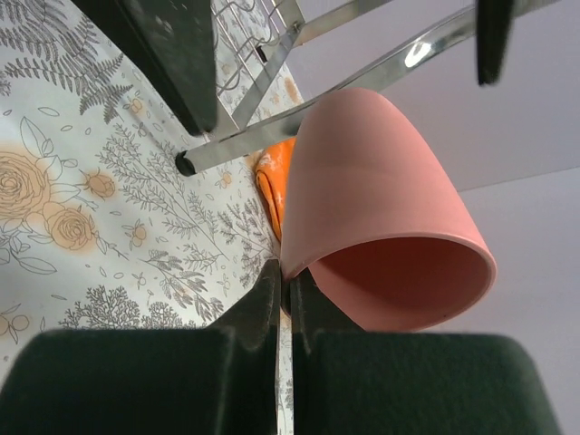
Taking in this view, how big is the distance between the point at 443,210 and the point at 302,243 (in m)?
0.05

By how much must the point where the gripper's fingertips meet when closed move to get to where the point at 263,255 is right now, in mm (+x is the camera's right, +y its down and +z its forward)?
(-30, 20, 263)

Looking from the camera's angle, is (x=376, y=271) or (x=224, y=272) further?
(x=224, y=272)

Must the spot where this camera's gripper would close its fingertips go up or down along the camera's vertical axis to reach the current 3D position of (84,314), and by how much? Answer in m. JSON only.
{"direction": "down", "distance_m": 0.039}

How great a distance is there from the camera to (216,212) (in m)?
0.35

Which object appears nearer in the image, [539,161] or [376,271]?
[376,271]

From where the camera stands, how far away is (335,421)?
0.03m

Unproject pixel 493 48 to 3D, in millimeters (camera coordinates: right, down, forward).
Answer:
(46, -39, 80)

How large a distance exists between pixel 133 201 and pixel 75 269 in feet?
0.22

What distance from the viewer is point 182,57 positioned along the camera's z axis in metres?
0.12

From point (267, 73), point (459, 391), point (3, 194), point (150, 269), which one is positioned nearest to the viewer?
point (459, 391)

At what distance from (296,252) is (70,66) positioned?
0.775 feet

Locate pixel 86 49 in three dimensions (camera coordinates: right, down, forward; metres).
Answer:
(-0.152, -0.128, 0.262)

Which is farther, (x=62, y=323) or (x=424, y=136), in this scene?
(x=424, y=136)

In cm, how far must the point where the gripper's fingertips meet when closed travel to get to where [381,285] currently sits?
5.0

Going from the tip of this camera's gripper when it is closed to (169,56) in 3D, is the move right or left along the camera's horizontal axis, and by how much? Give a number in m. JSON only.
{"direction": "left", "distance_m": 0.038}

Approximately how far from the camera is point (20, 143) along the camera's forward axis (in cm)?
21.1

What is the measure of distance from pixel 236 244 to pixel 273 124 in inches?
5.72

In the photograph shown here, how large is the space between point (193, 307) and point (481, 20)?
28.4cm

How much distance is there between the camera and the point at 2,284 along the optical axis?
0.620ft

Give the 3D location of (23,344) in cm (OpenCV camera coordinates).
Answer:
(-14.5, 6.7, 19.2)

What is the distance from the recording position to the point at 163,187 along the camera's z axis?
301 millimetres

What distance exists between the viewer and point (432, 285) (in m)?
0.15

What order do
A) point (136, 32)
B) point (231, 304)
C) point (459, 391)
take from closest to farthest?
1. point (459, 391)
2. point (136, 32)
3. point (231, 304)

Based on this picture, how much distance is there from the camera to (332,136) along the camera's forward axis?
0.15m

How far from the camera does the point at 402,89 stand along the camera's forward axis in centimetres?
59.8
